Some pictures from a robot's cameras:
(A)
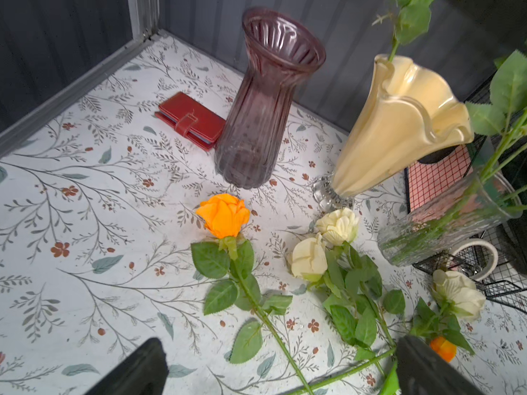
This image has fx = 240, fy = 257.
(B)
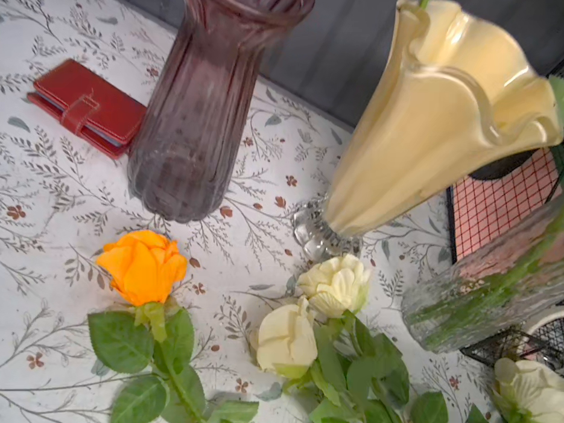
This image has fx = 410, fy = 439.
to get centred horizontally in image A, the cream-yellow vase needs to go left.
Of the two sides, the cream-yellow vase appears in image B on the right.
